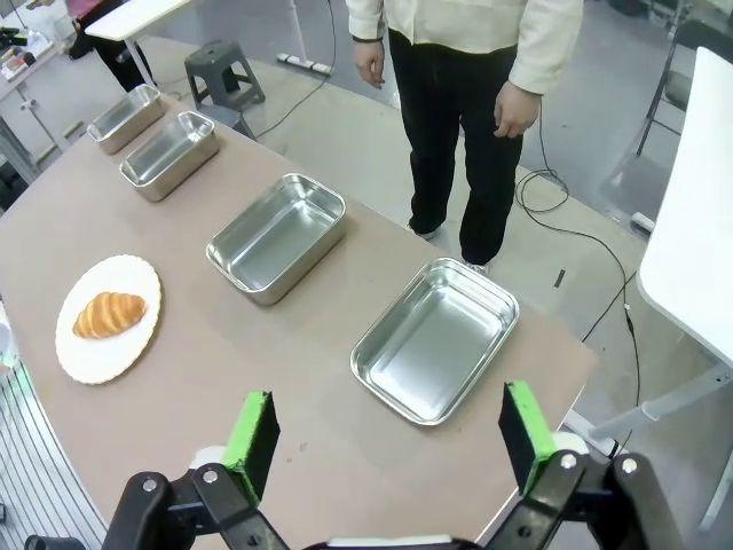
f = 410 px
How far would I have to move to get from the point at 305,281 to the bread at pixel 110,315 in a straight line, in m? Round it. 0.30 m
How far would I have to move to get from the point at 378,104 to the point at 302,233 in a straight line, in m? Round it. 1.82 m
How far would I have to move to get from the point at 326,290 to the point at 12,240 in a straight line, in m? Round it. 0.80 m
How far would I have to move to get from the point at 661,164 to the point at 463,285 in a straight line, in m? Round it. 2.00 m
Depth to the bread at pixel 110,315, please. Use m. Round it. 0.52 m
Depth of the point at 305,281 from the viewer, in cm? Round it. 56 cm
